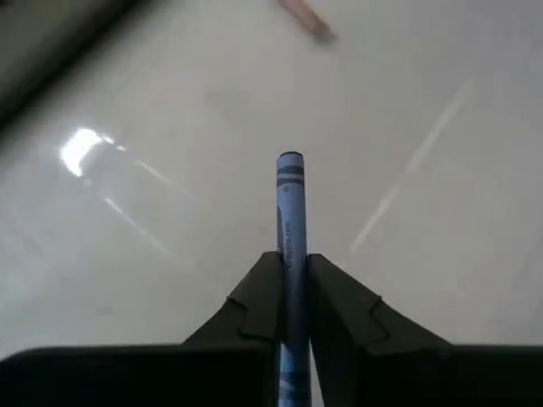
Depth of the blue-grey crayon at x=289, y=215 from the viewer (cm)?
Close to 10.3 cm.

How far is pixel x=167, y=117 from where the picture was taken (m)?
The camera is 0.225 m from pixel x=167, y=117.

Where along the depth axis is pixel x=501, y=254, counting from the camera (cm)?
I'd estimate 16.7 cm.

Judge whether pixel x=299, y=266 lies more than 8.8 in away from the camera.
No.

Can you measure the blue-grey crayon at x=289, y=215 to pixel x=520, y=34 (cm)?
Roughly 21.2 cm.

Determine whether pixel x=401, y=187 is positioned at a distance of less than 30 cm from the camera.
Yes.

